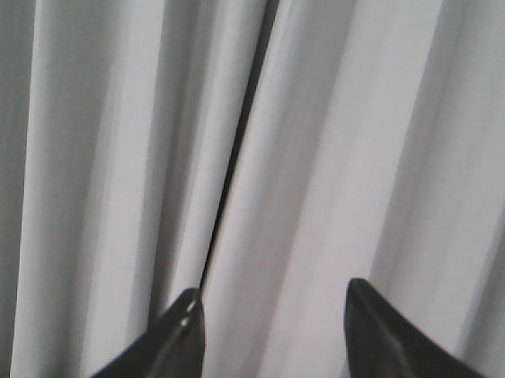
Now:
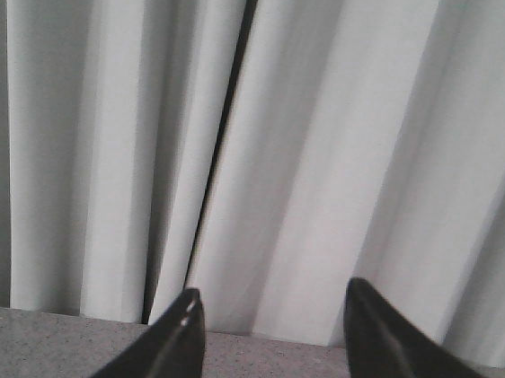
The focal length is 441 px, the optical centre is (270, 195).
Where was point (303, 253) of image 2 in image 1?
[301, 319]
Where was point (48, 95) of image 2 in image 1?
[60, 171]
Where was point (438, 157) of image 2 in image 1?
[428, 224]
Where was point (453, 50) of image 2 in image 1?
[434, 126]
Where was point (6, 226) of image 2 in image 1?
[11, 296]
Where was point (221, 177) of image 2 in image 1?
[221, 245]
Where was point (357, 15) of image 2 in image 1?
[344, 97]
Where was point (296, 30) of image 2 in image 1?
[289, 111]
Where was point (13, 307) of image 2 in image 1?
out of view
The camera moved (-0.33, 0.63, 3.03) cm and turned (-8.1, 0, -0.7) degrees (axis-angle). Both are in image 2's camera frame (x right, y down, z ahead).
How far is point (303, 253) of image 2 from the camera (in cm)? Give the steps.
Match in image 1: (301, 319)
Lens distortion: small
With the camera's turn undone = (301, 319) rotated by (8.1, 0, 0.7) degrees = (299, 254)
Disparity in x = 299 − 303 = -4 px, too small to triangulate
Depth ≈ 65.8 cm
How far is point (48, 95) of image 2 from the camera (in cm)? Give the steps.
Match in image 1: (60, 171)
Lens distortion: small
With the camera's turn undone = (60, 171) rotated by (8.1, 0, 0.7) degrees = (57, 105)
Disparity in y = 105 − 95 = 10 px
Pixels from centre = 105 − 195 = -90 px
Depth = (focal length × move down − pixels from centre × move ahead) / disparity = (441 × 0.63 − (-90) × 3.03) / 10 = (277.83 − (-272.7)) / 10 = 550.53 / 10 = 55.1 cm
